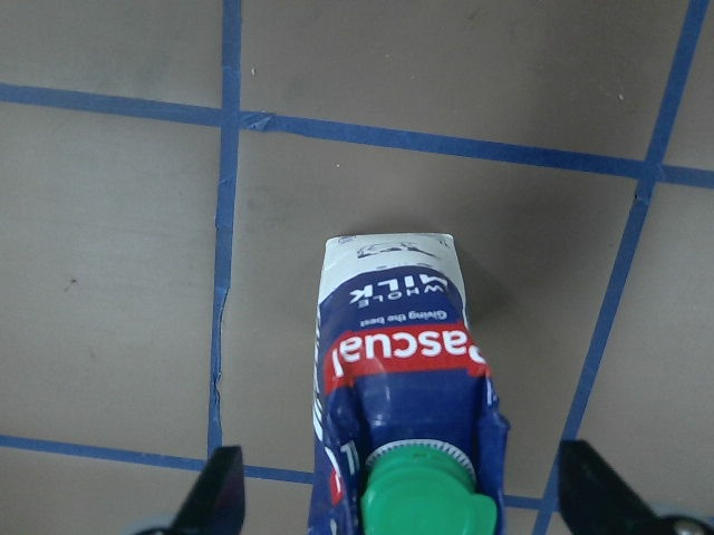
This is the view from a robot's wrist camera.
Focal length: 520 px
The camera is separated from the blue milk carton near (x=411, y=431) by 14.1 cm.
